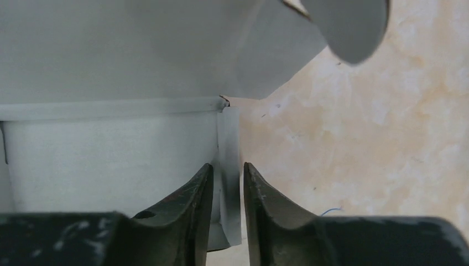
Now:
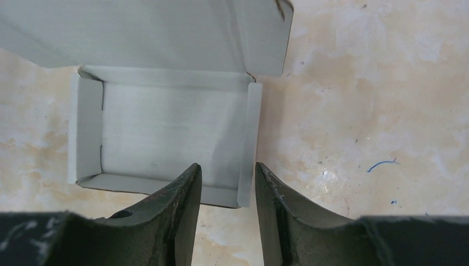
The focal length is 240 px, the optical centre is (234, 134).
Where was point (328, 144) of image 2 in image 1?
[290, 190]
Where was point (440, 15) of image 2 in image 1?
[390, 87]
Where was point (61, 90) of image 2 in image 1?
out of view
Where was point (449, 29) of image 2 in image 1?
[393, 100]
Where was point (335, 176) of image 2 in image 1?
hidden
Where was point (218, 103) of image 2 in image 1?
[183, 135]
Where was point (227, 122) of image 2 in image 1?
[190, 158]
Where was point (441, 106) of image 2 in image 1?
[379, 164]
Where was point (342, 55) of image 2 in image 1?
[314, 105]
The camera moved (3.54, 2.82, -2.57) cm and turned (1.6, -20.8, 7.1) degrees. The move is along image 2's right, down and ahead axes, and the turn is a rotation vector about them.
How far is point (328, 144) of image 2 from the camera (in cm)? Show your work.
Same point in image 1: (290, 190)
Lens distortion: small
With the camera's turn undone = (290, 190) rotated by (-1.6, 20.8, -7.1) degrees = (405, 193)
Disparity in x = 405 - 328 = 77 px
Pixels from centre = 405 - 234 = 171 px
Depth = (focal length * move right - pixels from centre * move ahead) / disparity = (240 * 3.54 - 171 * (-2.57)) / 77 = (849.6 - (-439.47)) / 77 = 1289.07 / 77 = 16.7 cm
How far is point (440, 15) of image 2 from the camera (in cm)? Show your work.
Same point in image 1: (390, 87)
Lens distortion: small
With the camera's turn undone = (390, 87) rotated by (-1.6, 20.8, -7.1) degrees = (548, 43)
Disparity in x = 548 - 440 = 108 px
Pixels from centre = 548 - 234 = 314 px
Depth = (focal length * move right - pixels from centre * move ahead) / disparity = (240 * 3.54 - 314 * (-2.57)) / 108 = (849.6 - (-806.98)) / 108 = 1656.58 / 108 = 15.3 cm
